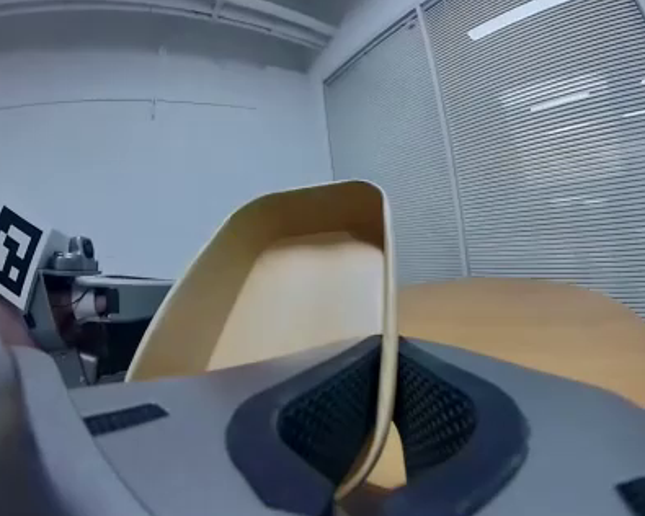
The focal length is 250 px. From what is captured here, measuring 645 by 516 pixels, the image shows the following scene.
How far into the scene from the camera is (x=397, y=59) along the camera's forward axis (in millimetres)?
1214

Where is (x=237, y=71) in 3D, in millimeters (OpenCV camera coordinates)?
(-819, -1533, 1798)

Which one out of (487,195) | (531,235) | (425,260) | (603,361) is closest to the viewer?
(603,361)

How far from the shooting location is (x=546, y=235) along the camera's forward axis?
0.774 metres

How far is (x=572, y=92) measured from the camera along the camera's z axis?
0.509m

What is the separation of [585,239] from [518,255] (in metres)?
0.314

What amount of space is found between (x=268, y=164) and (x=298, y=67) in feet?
3.549

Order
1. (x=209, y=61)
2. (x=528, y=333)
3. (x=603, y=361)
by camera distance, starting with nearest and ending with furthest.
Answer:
1. (x=603, y=361)
2. (x=528, y=333)
3. (x=209, y=61)

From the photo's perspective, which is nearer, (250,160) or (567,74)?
(567,74)

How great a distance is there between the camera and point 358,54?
1.477 meters

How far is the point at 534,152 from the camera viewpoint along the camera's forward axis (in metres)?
0.727

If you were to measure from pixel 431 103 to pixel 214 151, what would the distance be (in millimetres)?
1567

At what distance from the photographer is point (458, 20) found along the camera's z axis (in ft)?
2.647

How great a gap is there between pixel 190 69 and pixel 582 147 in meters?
2.603

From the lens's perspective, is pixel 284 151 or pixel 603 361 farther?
pixel 284 151

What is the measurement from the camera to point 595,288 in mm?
629

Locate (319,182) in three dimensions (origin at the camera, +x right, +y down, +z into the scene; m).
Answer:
(-0.044, -0.648, 2.094)

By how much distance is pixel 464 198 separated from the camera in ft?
3.540

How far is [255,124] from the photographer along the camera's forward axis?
1895 mm

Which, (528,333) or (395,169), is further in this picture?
(395,169)

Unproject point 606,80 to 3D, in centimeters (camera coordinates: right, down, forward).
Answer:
(103.0, -65.6, 37.5)

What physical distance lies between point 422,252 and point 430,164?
0.531 m

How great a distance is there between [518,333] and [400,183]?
1.149m
